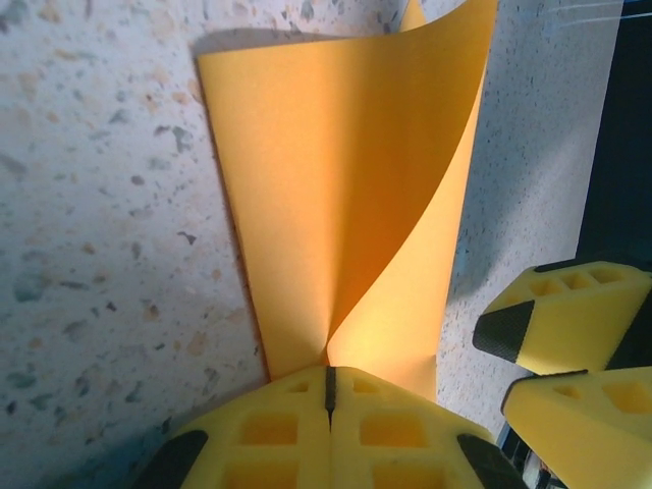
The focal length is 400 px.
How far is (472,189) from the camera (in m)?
0.17

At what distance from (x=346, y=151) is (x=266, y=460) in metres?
0.06

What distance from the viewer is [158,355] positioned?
0.06m

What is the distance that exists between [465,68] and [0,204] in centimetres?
8.8

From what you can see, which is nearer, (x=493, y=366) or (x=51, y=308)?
(x=51, y=308)

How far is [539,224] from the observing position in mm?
302

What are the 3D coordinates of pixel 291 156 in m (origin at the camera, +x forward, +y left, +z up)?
(0.072, 0.006, 0.016)

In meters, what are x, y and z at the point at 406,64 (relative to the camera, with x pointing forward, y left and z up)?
(0.087, -0.018, 0.040)

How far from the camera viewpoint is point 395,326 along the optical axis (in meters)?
0.10

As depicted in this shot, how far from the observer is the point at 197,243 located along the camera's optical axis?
0.213 ft

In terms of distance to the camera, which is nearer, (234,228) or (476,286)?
(234,228)

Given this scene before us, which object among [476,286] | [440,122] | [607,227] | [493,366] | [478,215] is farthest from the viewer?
[607,227]

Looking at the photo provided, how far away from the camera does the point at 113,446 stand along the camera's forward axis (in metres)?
0.06

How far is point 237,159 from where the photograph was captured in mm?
65

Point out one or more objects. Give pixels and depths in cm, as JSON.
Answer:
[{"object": "orange paper", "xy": [336, 203], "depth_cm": 8.2}, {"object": "speckled table", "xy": [92, 255], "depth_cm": 5.2}]

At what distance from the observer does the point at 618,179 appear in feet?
1.91

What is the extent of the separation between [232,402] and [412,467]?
1.31 inches

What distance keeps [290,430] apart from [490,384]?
9.56 inches
